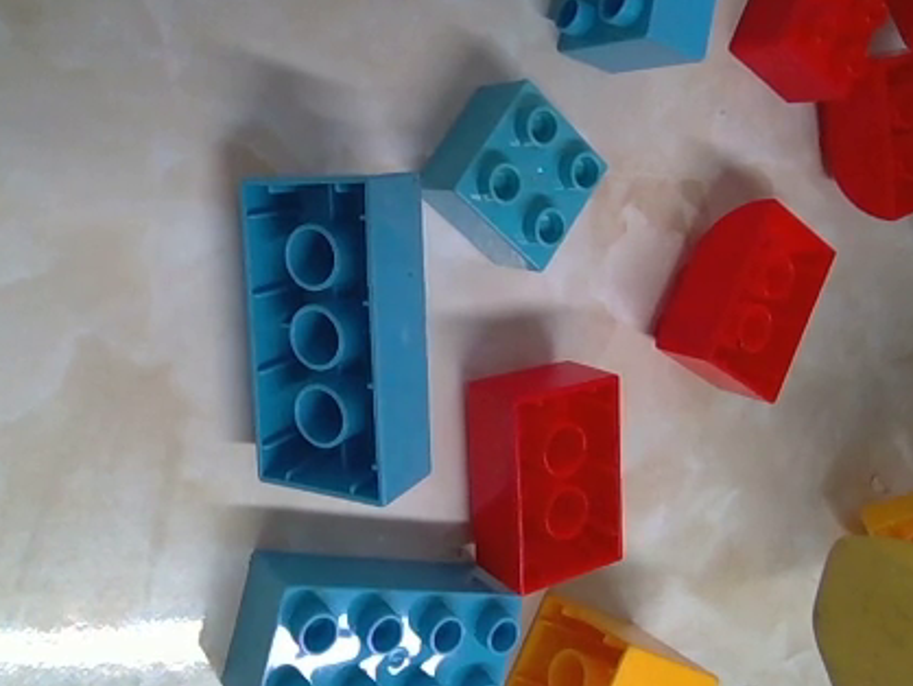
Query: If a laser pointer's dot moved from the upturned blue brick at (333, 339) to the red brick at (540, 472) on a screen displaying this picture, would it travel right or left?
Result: right
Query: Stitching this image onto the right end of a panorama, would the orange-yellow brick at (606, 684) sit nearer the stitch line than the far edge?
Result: no
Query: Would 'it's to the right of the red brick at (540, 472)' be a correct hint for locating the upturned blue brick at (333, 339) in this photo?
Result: no
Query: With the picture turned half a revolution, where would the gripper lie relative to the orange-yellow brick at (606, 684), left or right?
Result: right
